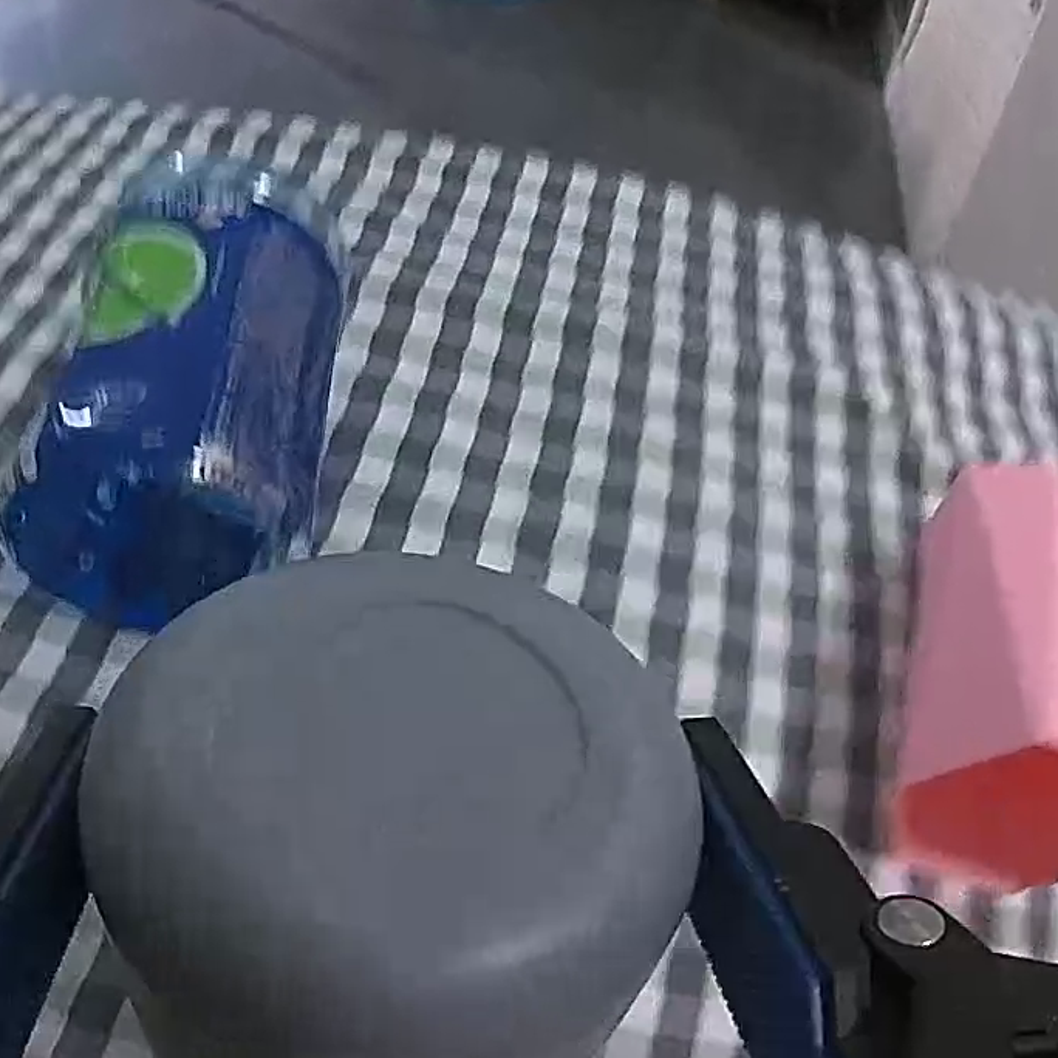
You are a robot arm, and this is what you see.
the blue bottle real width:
5.8 cm.
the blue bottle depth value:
17.4 cm.
